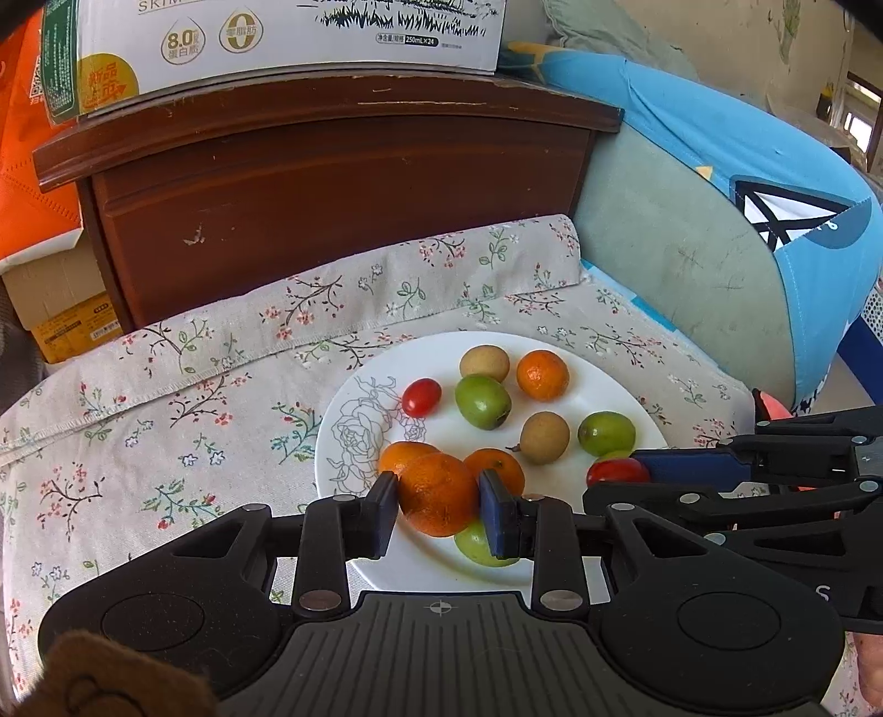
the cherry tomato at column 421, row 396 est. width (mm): 20
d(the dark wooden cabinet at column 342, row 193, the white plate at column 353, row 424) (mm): 164
